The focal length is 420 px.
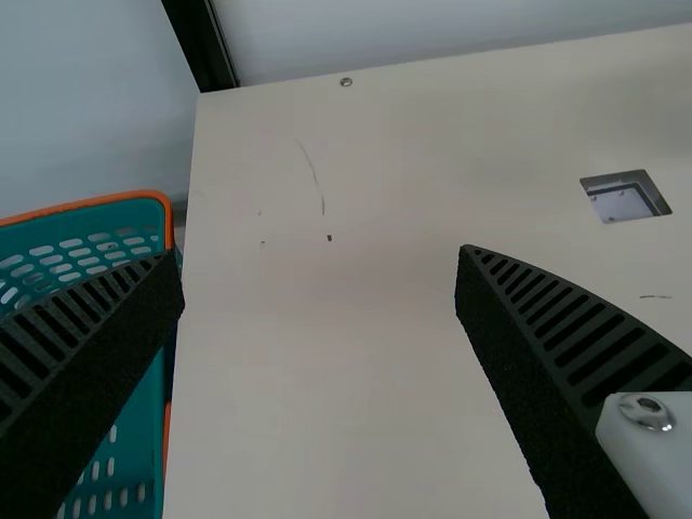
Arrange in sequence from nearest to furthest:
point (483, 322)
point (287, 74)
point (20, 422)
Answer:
1. point (20, 422)
2. point (483, 322)
3. point (287, 74)

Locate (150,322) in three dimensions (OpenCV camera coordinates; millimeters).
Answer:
(-49, 18, 106)

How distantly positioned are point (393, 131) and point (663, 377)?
1.263 ft

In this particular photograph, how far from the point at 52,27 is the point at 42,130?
151 mm

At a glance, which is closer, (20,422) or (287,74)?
(20,422)

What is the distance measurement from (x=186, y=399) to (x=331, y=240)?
16.7 centimetres

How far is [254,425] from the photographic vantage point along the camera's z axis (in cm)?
29.2

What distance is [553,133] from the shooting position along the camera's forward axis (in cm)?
40.9

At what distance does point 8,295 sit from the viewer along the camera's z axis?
1.633ft

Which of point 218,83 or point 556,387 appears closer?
point 556,387

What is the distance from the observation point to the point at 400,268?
13.59 inches

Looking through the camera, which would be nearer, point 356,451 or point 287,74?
point 356,451

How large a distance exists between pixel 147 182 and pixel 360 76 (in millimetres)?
372

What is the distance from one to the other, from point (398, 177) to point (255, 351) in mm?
201

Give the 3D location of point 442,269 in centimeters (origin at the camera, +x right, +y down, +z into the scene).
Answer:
(7.8, 1.4, 34.2)

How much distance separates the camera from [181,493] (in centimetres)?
27.4

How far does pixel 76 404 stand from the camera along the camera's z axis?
7.8 cm

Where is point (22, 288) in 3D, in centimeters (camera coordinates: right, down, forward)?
(-39.2, 4.3, 50.5)

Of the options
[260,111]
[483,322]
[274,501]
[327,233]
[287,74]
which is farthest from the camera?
[287,74]

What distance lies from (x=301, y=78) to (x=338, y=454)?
0.424 meters

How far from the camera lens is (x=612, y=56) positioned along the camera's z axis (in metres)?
0.460

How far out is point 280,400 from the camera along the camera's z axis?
0.299 metres

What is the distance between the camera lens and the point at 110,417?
89 mm
